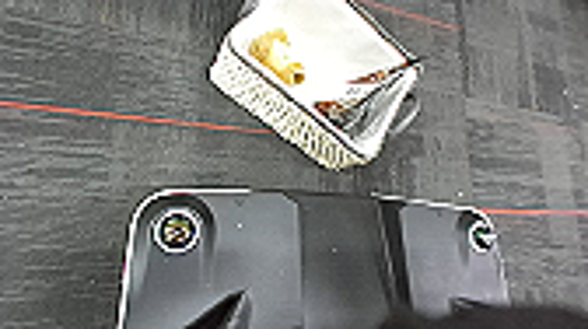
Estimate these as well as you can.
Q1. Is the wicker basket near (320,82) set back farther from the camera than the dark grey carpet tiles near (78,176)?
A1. Yes

